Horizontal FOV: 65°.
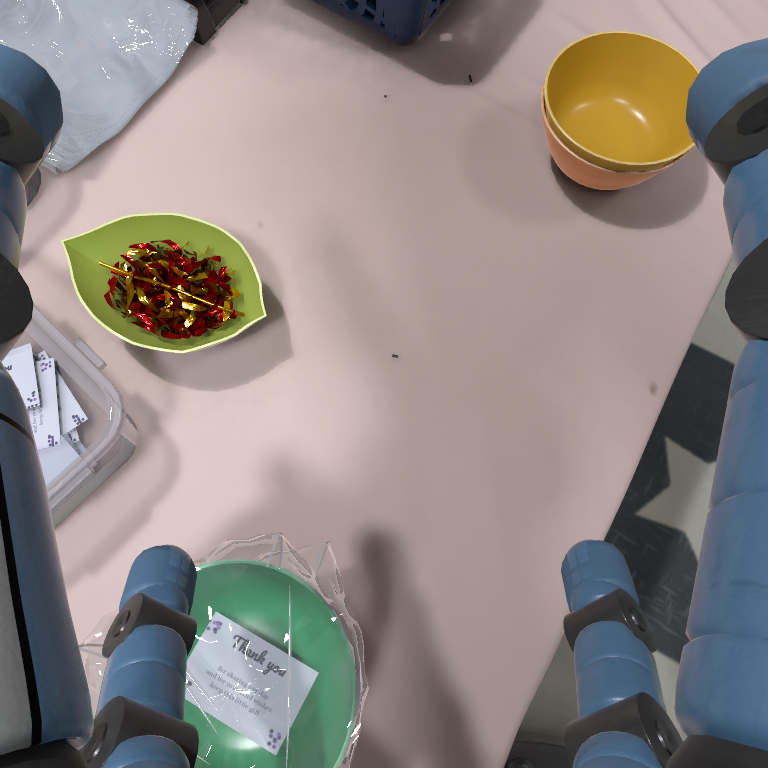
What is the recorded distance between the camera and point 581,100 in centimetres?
34.6

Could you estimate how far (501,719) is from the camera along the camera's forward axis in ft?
0.87

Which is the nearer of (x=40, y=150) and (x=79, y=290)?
(x=40, y=150)

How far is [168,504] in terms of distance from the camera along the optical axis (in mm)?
291

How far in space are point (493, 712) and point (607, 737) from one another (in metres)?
0.17

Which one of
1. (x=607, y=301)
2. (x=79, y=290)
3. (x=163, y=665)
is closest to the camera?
(x=163, y=665)

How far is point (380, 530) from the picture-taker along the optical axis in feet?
0.94

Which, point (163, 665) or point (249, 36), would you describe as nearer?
point (163, 665)

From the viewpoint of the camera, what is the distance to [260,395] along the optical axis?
30.8 cm

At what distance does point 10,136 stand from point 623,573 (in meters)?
0.16

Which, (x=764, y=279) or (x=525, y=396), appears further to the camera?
(x=525, y=396)

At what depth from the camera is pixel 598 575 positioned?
0.523 ft

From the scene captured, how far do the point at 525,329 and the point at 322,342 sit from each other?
10.8 centimetres

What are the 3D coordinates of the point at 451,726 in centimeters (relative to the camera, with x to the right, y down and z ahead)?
(2.9, 14.9, 26.3)

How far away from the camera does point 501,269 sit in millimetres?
331

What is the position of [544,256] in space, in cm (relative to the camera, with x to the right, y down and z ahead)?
(8.9, -7.0, 33.4)

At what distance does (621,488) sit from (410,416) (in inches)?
4.27

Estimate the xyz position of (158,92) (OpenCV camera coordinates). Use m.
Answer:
(-0.137, -0.177, 0.367)

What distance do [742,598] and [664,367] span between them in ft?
0.97

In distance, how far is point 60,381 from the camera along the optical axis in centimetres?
30.4

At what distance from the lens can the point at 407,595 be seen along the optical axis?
279 mm

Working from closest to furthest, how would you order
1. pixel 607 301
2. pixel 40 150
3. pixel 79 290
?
pixel 40 150
pixel 79 290
pixel 607 301

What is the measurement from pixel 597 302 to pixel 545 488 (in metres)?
0.11
